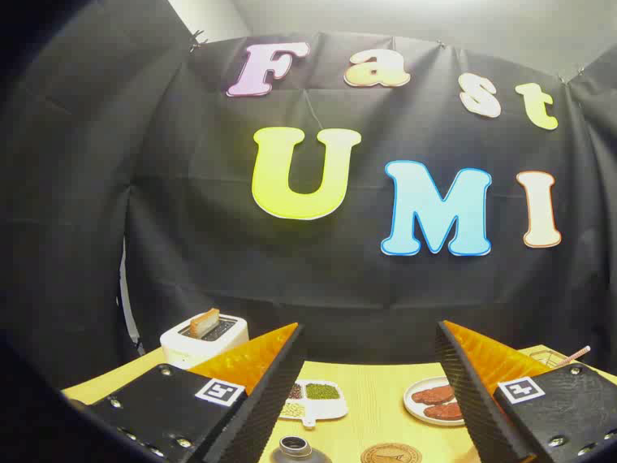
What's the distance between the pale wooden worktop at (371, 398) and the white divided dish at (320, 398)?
about 10.8 cm

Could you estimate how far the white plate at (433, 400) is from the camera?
about 38.3 cm

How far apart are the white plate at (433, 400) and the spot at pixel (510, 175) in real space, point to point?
about 76.7 cm

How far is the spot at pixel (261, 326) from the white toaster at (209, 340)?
about 30.7 cm

